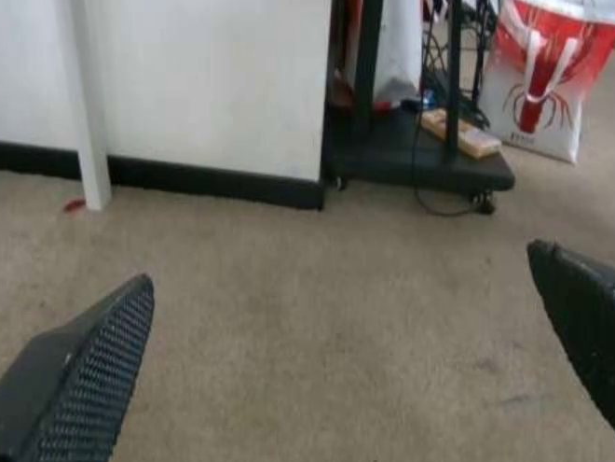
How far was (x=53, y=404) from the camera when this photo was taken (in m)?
0.072

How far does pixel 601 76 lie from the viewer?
2028 millimetres

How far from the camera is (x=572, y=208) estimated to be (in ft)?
3.446

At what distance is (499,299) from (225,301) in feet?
1.503

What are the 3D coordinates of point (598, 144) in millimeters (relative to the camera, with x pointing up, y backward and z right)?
(196, -1381, 883)

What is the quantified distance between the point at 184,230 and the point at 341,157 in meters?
0.339

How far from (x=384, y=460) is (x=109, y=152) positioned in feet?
2.275

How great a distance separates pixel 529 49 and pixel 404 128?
407 millimetres

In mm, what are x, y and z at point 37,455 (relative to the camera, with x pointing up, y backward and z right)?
(-26, -68, -41)

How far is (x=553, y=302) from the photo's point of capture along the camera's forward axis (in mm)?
105

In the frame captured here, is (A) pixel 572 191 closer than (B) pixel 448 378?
No

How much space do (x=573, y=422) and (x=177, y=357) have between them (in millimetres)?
529

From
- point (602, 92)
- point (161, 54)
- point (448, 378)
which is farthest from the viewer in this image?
point (602, 92)

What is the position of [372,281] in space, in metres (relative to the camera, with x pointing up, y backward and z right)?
(-0.066, -0.774, 0.111)

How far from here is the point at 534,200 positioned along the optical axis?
1.062 m

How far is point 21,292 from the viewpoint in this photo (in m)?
0.678

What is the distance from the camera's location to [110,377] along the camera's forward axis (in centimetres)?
9.0

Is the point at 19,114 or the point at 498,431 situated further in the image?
the point at 19,114

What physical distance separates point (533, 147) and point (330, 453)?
1022 mm

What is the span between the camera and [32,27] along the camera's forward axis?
2.699 ft

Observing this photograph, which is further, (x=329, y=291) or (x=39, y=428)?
(x=329, y=291)

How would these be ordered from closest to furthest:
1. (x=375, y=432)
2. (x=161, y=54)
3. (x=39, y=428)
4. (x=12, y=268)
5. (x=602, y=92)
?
(x=39, y=428)
(x=375, y=432)
(x=12, y=268)
(x=161, y=54)
(x=602, y=92)

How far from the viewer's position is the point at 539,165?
3.987 ft
